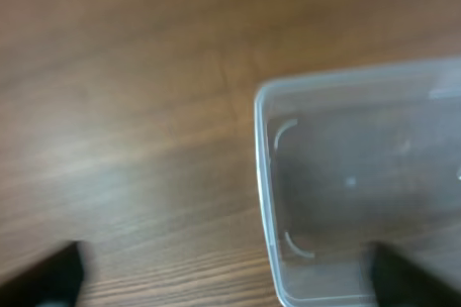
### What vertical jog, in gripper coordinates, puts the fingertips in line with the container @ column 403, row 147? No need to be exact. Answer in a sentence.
The TCP, moving up or down in gripper coordinates to center on the container @ column 403, row 147, needs to go 9 centimetres down.

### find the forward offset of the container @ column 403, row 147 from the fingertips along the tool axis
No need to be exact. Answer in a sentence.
The along-axis distance from the fingertips to the container @ column 403, row 147 works out to 24 centimetres.

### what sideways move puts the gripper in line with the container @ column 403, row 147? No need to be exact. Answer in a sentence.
Measured left/right from the fingertips, the container @ column 403, row 147 sits 19 centimetres to the right.

